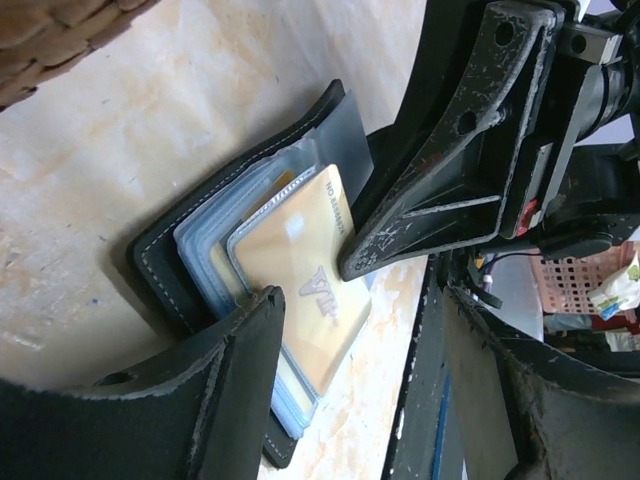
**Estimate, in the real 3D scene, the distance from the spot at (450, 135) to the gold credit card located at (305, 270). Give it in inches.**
3.0 in

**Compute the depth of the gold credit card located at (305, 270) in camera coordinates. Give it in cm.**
16.8 cm

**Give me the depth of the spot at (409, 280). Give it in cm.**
30.2 cm

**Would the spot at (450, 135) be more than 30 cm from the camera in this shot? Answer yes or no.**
no

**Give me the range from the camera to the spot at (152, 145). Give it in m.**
0.139 m

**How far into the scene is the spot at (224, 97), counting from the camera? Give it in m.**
0.168 m

